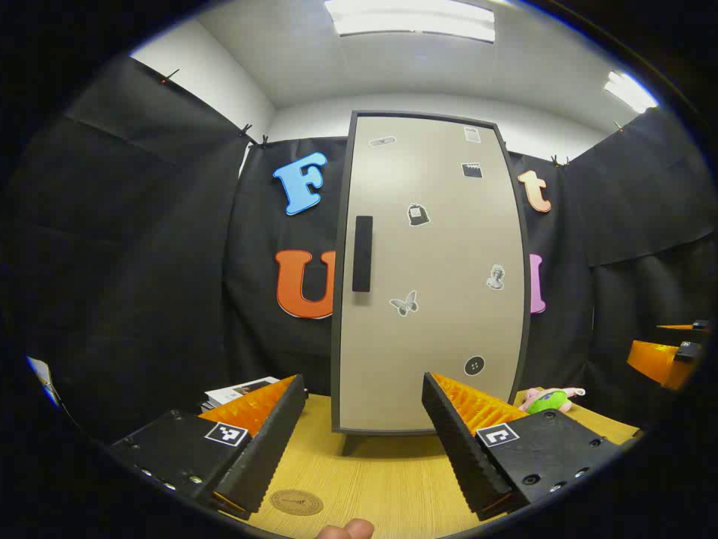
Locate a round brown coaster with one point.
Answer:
(296, 501)

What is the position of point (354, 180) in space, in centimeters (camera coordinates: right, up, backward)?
(-1.0, 20.0, -44.7)

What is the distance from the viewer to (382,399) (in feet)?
1.25

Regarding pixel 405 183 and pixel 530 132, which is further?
pixel 530 132

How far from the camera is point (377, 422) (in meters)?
0.37

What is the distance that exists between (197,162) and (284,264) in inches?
26.37

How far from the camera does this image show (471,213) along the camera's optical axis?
416mm

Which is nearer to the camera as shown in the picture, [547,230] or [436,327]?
[436,327]

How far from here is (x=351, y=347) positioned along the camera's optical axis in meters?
0.40

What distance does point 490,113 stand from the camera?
1226 mm

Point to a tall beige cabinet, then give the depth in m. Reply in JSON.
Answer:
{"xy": [433, 277], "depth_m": 0.406}

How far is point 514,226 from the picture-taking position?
1.329ft

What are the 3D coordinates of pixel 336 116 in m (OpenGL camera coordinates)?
(-0.215, 1.497, -1.669)

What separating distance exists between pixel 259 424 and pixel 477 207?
489mm

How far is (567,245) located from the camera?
831 millimetres

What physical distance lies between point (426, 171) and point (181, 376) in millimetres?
1104

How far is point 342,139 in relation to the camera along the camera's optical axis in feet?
3.65

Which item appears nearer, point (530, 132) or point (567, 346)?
point (567, 346)

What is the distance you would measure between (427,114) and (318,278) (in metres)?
0.71
